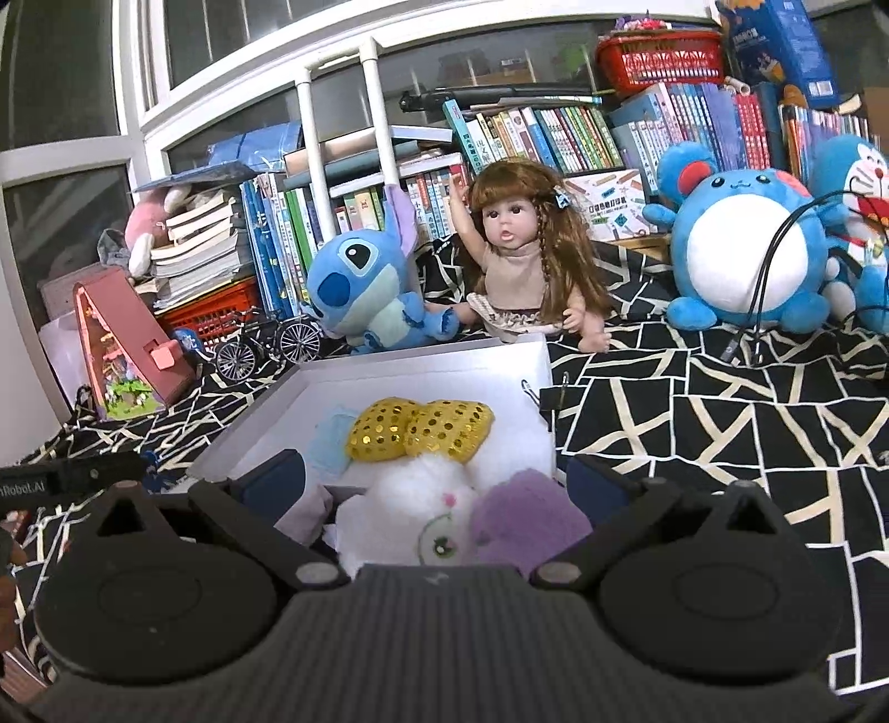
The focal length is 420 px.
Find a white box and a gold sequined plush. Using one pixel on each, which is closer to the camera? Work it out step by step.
White box: at (486, 370), depth ≈ 43.0 cm
Gold sequined plush: at (452, 427), depth ≈ 29.4 cm
Compare the depths: 29.4 < 43.0
Closer: gold sequined plush
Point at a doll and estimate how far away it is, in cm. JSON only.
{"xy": [523, 232], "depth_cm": 43.9}
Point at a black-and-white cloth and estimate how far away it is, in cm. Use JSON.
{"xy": [655, 405], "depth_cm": 30.9}
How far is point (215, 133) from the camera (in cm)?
73.2
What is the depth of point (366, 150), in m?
0.555
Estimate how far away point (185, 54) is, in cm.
69.5
